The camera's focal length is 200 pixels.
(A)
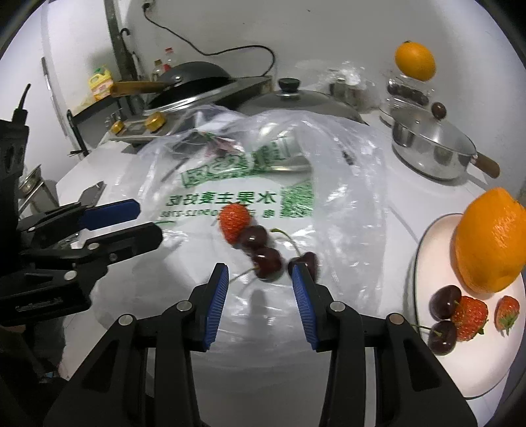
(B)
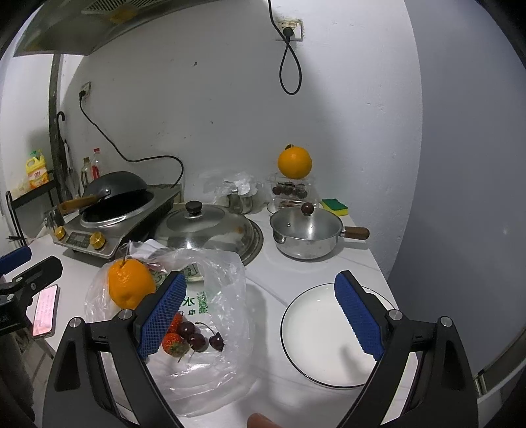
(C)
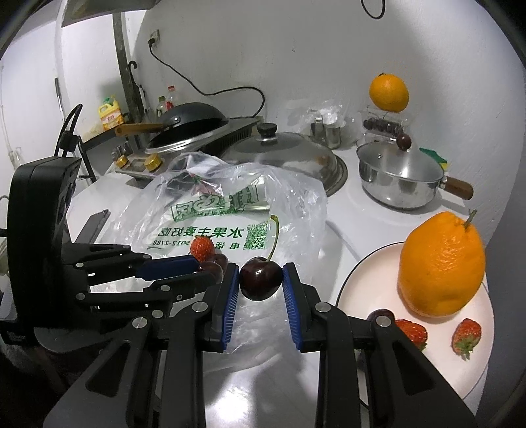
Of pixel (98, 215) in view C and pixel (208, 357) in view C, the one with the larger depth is pixel (98, 215) in view C.
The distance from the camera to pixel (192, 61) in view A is 24.5 in.
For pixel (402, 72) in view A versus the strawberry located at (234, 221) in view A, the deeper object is pixel (402, 72) in view A.
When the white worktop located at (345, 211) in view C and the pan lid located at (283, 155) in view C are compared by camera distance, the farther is the pan lid.
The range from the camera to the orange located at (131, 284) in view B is 10.4 in.
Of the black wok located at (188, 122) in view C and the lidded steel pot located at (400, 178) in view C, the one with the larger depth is the black wok.
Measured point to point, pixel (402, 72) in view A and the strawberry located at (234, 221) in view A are 18.1 in apart.
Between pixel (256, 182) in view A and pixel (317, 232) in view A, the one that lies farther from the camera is pixel (256, 182) in view A.
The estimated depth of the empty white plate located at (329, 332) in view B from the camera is 9.9 in.
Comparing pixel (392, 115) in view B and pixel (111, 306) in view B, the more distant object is pixel (392, 115) in view B.
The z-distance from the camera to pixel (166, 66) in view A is 23.0 in.
